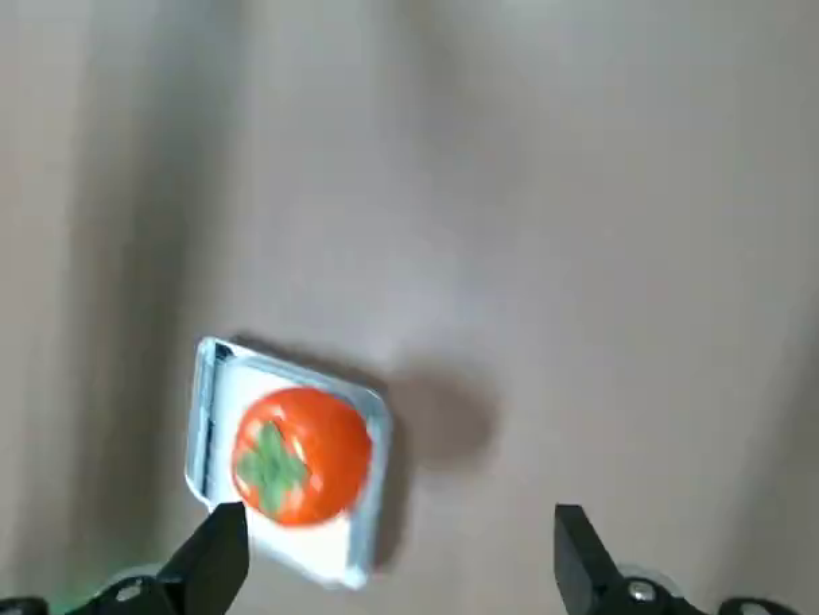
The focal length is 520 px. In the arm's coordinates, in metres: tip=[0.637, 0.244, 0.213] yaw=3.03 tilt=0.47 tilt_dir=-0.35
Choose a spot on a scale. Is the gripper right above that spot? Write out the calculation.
Scale: pixel (340, 545)
Where the gripper would land: (564, 404)
Offset right in the picture ≈ -0.180 m
Offset up in the picture ≈ -0.125 m
Picture right, in the arm's axes = (cos(yaw), sin(yaw)) = (cos(3.03), sin(3.03)) = (-0.994, 0.111)
Picture up, in the arm's axes = (-sin(yaw), cos(yaw)) = (-0.111, -0.994)
Move = offset right × picture right + offset up × picture up = -0.180 × (-0.994, 0.111) + (-0.125) × (-0.111, -0.994) = (0.193, 0.104) m
New position = tip + move = (0.637, 0.244) + (0.193, 0.104) = (0.830, 0.348) m
Length of the move = √(0.193² + 0.104²) = 0.219 m
Lined up (within 0.02 m)? 0.219 ≥ 0.02, so no
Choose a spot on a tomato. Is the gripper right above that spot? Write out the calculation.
Tomato: pixel (298, 455)
Where the gripper would land: (564, 404)
Offset right in the picture ≈ -0.144 m
Offset up in the picture ≈ -0.026 m
Picture right, in the arm's axes = (cos(yaw), sin(yaw)) = (cos(3.03), sin(3.03)) = (-0.994, 0.111)
Picture up, in the arm's axes = (-sin(yaw), cos(yaw)) = (-0.111, -0.994)
Move = offset right × picture right + offset up × picture up = -0.144 × (-0.994, 0.111) + (-0.026) × (-0.111, -0.994) = (0.146, 0.010) m
New position = tip + move = (0.637, 0.244) + (0.146, 0.010) = (0.783, 0.254) m
Length of the move = √(0.146² + 0.010²) = 0.146 m
Lined up (within 0.02 m)? 0.146 ≥ 0.02, so no
